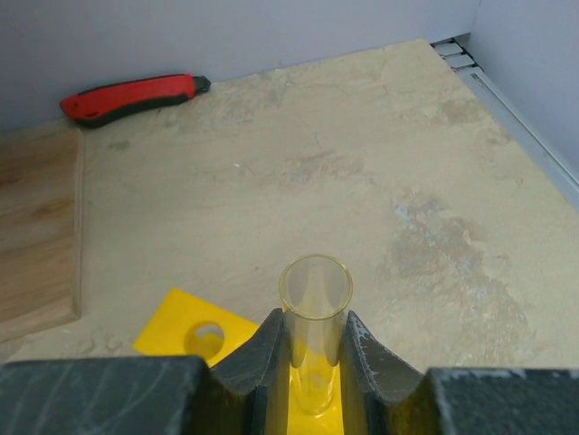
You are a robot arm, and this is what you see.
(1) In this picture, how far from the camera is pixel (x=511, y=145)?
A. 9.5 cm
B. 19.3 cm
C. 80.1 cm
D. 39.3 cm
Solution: D.
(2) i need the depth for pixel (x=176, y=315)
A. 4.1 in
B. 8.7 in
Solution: B.
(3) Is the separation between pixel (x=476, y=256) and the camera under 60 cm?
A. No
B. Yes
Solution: B.
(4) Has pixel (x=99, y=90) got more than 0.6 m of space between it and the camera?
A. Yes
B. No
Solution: B.
